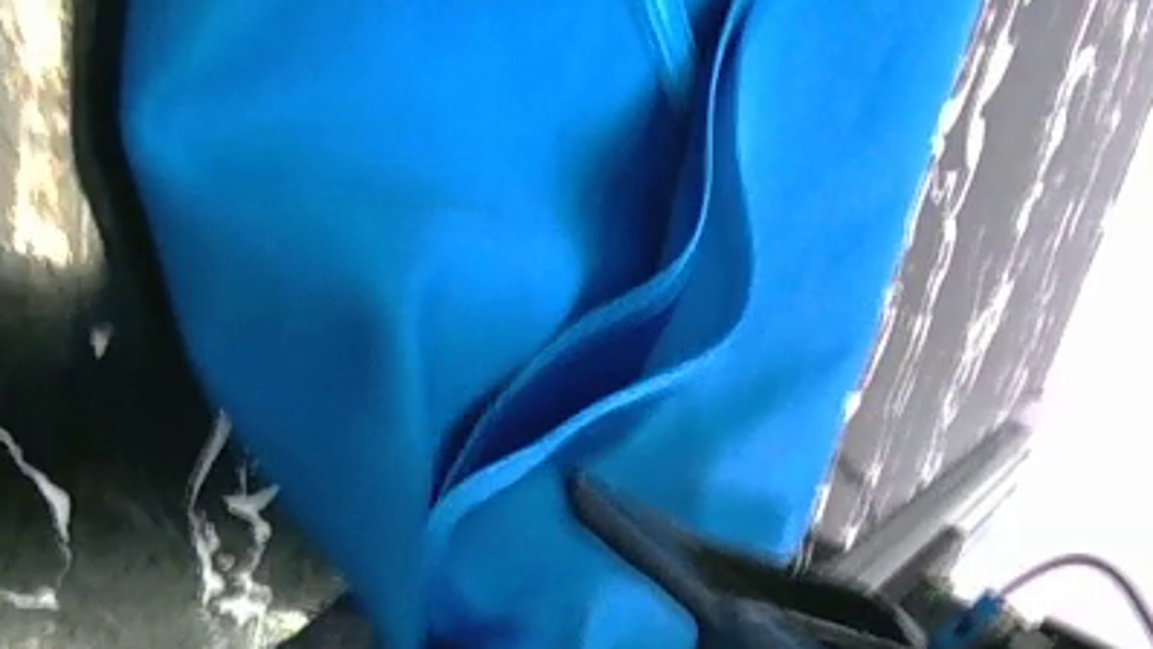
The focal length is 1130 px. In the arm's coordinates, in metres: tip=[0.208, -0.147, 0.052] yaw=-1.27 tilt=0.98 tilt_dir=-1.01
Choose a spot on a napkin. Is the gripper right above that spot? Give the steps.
Napkin: at (499, 346)
Going straight down, the gripper lands at: (433, 560)
Gap right in the image ≈ 0.037 m
Gap up in the image ≈ 0.012 m
Image right, in the arm's axes = (cos(yaw), sin(yaw)) = (cos(-1.27), sin(-1.27)) = (0.296, -0.955)
Image up, in the arm's axes = (-sin(yaw), cos(yaw)) = (0.955, 0.296)
Move = gap right · image right + gap up · image up = 0.037 · (0.296, -0.955) + 0.012 · (0.955, 0.296) = (0.022, -0.032) m
New position = tip + move = (0.208, -0.147) + (0.022, -0.032) = (0.230, -0.179) m
Distance to move = √(0.022² + (-0.032)²) = 0.039 m
Lined up (within 0.02 m)? 0.039 ≥ 0.02, so no
